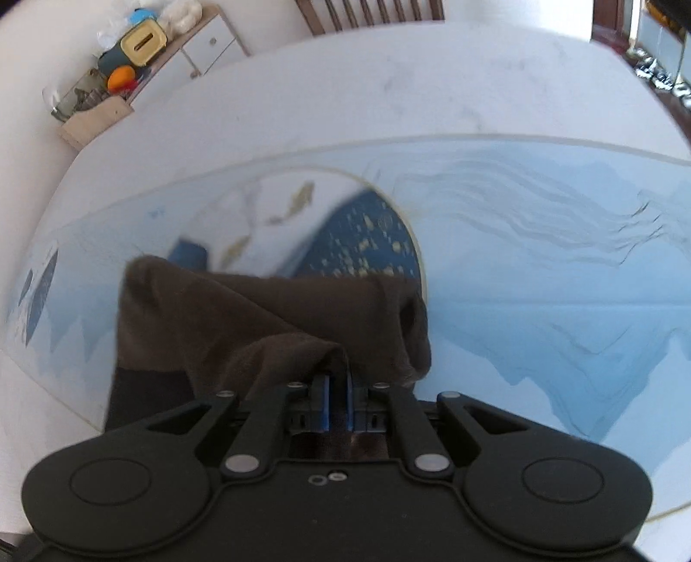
Who is nearer to the camera, pixel (497, 266) or pixel (548, 356)?
1. pixel (548, 356)
2. pixel (497, 266)

1. pixel (548, 356)

checking depth order, pixel (381, 327) or pixel (512, 423) nearer the camera?
1. pixel (381, 327)
2. pixel (512, 423)

2. pixel (512, 423)

How far back from the lens is pixel (548, 286)?
1. 0.209 m
2. 0.350 m

1. 0.209 m

I'd like the distance from the camera to pixel (239, 137).
1. 0.893 m
2. 0.421 m

2. 0.421 m

Please estimate how far pixel (418, 126) lies from pixel (239, 137).
1. 0.989 m
2. 0.256 m
3. 0.503 m

2. 0.256 m

Work out how far pixel (418, 126) is from the camera's viewpoint.
1. 0.330 m
2. 0.944 m
3. 1.597 m
4. 0.558 m

1. 0.330 m

